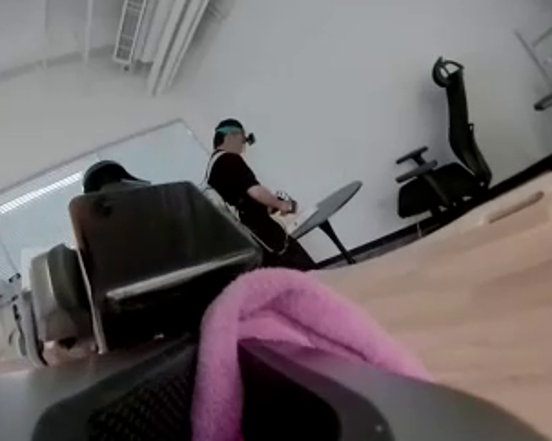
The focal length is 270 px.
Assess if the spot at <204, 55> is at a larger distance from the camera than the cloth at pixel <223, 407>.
Yes.
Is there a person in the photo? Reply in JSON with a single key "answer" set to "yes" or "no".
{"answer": "yes"}
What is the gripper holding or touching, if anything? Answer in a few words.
A pink cloth
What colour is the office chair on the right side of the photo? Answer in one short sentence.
The office chair is black.
